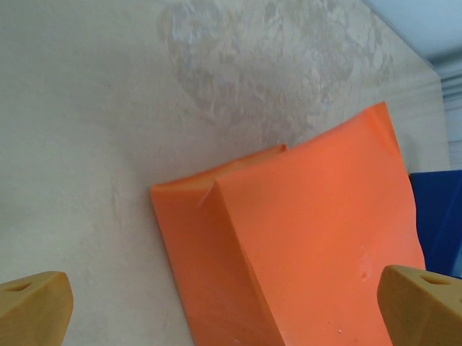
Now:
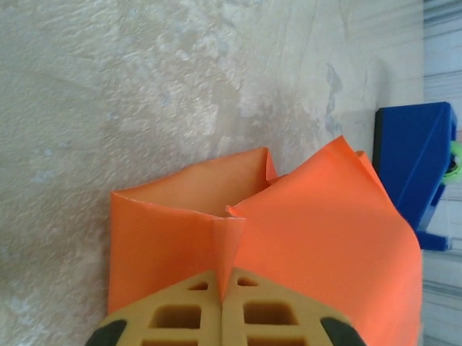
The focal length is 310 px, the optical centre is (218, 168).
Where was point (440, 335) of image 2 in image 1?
out of view
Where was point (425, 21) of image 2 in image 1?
[444, 97]
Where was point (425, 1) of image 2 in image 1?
[442, 81]
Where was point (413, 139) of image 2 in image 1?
[440, 199]
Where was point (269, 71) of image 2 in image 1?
hidden
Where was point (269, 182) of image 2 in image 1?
hidden
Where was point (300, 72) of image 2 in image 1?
hidden
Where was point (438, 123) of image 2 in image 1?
[460, 186]
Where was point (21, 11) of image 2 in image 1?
[228, 136]
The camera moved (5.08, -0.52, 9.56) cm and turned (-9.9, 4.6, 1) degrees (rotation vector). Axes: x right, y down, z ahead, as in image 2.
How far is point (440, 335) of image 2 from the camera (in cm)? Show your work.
In image 1: out of view, so can't triangulate
Depth: about 60.5 cm
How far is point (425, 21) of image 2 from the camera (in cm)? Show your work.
In image 1: (444, 97)
Lens distortion: small
Without the rotation = (444, 97) rotated by (9.9, -4.6, -1) degrees = (417, 39)
Parallax in y = 39 - 21 = 18 px
Pixels from centre = 39 - 168 = -129 px
Depth = (focal length * move down - pixels from centre * move ahead) / parallax = (310 * (-0.52) - (-129) * 9.56) / 18 = (-161.2 - (-1233.24)) / 18 = 1072.04 / 18 = 59.6 cm
